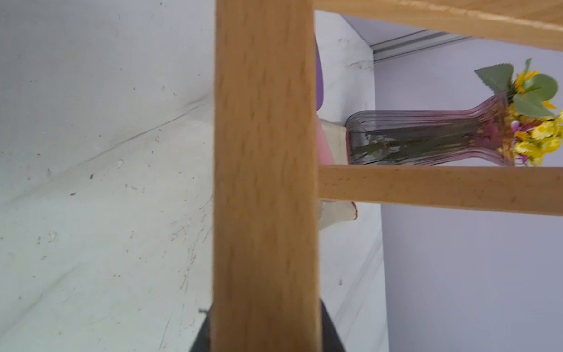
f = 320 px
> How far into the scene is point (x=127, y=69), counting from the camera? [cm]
21.7 cm.
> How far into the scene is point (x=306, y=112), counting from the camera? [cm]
7.0 cm.
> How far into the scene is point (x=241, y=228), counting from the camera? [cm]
6.9 cm.
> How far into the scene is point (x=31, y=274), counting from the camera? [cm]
17.4 cm.
